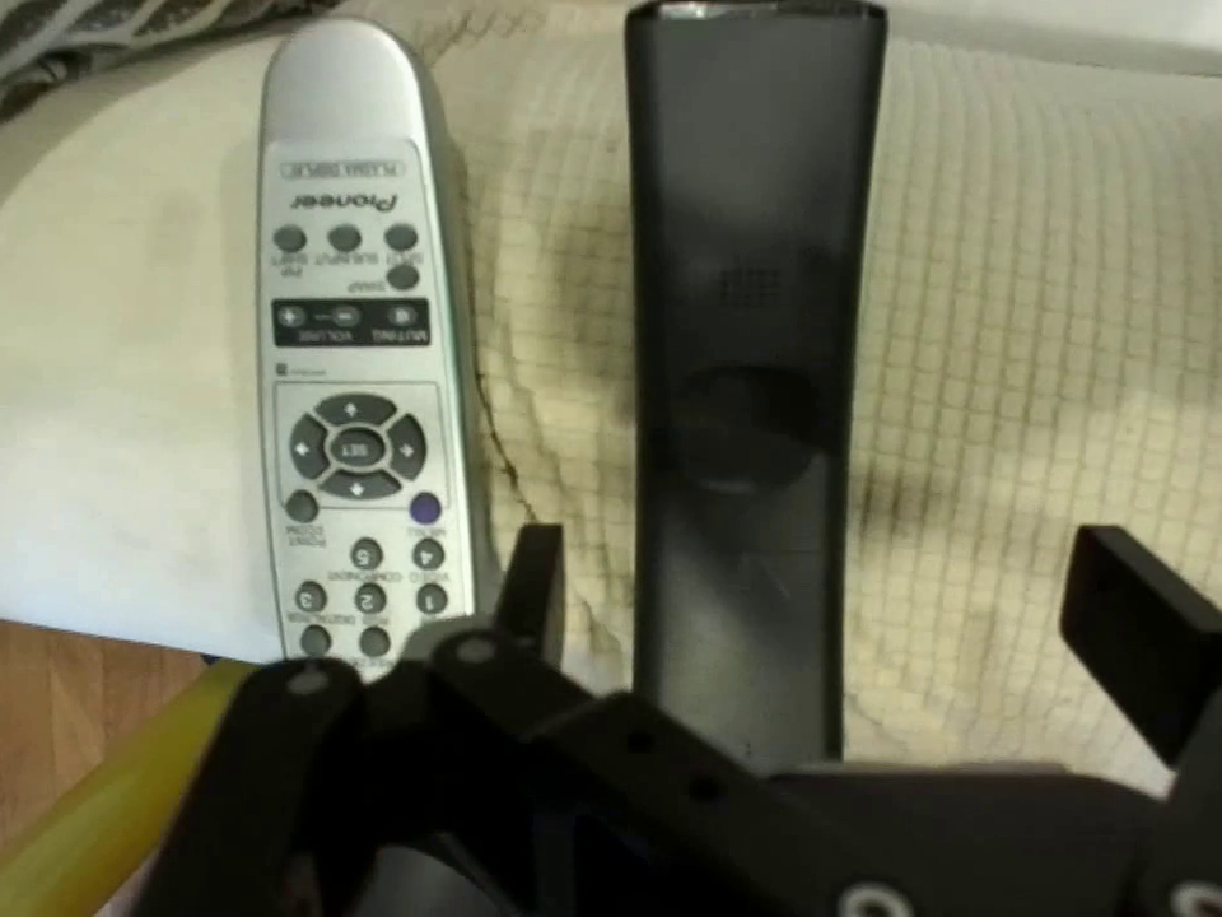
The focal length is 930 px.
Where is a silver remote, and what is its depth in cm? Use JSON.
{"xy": [360, 371], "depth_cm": 20.5}
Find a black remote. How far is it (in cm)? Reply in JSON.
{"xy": [750, 320], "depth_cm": 19.3}
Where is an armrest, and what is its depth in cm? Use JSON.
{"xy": [82, 473], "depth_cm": 24.0}
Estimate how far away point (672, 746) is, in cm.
9.1
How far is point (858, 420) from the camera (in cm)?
21.8
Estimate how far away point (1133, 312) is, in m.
0.218
